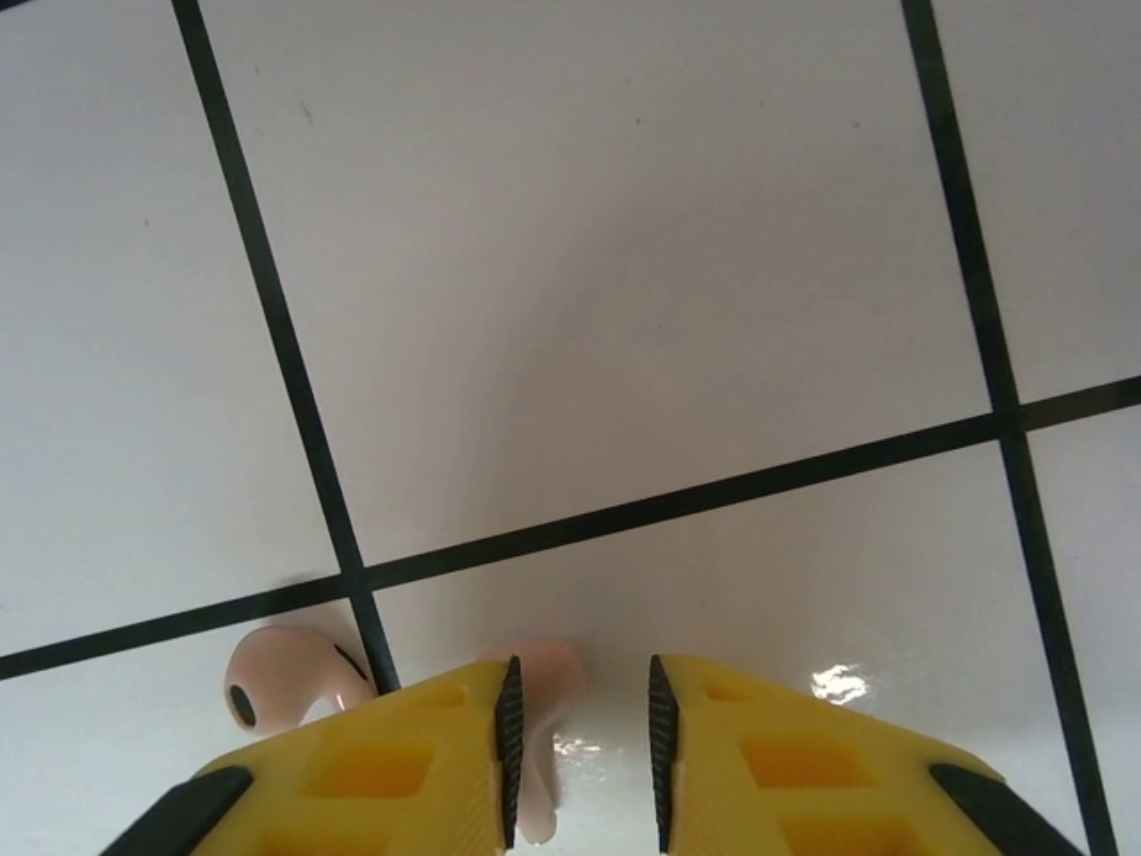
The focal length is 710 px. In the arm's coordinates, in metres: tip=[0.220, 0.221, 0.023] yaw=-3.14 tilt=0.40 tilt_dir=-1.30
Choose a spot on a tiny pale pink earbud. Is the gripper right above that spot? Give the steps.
Tiny pale pink earbud: pixel (282, 667)
Spot straight below the gripper: (595, 650)
Offset right in the picture ≈ -0.047 m
Offset up in the picture ≈ -0.002 m
Picture right, in the arm's axes = (cos(yaw), sin(yaw)) = (cos(-3.14), sin(-3.14)) = (-1.000, -0.002)
Picture up, in the arm's axes = (-sin(yaw), cos(yaw)) = (0.002, -1.000)
Move = offset right * picture right + offset up * picture up = -0.047 * (-1.000, -0.002) + (-0.002) * (0.002, -1.000) = (0.047, 0.002) m
Goal = tip + move = (0.220, 0.221) + (0.047, 0.002) = (0.267, 0.223) m
Length of the move = sqrt(0.047^2 + 0.002^2) = 0.047 m
Lined up (within 0.02 m)? 0.047 >= 0.02, so no
